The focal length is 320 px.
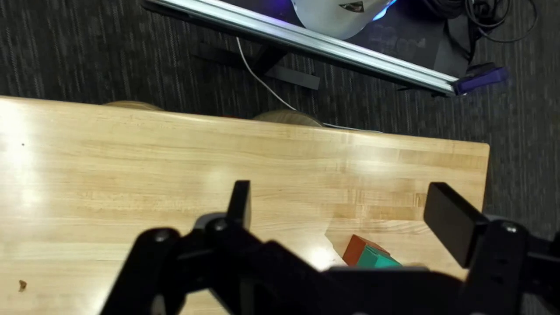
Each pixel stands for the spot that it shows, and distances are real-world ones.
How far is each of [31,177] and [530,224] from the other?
2557 millimetres

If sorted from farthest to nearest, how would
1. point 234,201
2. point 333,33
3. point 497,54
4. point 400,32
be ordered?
point 497,54, point 400,32, point 333,33, point 234,201

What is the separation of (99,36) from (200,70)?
0.440 meters

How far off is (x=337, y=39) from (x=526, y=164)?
2.071 metres

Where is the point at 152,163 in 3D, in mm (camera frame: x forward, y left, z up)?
(505, 201, -9)

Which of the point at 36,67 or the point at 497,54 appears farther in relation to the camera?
the point at 497,54

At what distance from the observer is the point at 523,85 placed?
6.404ft

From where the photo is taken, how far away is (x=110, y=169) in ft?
1.618

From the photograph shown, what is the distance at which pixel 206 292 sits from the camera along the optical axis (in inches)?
20.93

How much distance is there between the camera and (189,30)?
4.788ft

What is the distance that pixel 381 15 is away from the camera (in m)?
0.570

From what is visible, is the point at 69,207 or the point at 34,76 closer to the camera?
the point at 69,207

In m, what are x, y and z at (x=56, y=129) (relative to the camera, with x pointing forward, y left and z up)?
(0.474, 0.330, 0.042)

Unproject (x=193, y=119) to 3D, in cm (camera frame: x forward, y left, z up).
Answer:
(51.3, 13.9, 6.1)

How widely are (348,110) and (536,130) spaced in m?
1.265

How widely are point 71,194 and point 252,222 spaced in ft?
0.919

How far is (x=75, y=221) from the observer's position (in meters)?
0.488

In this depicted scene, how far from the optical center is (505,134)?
77.07 inches

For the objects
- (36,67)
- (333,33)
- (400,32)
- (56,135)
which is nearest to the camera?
(56,135)

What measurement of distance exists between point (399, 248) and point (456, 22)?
44.0 cm

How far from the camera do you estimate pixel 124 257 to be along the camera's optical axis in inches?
19.92

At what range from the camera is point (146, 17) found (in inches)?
55.81

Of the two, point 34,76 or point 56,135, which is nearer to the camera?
point 56,135
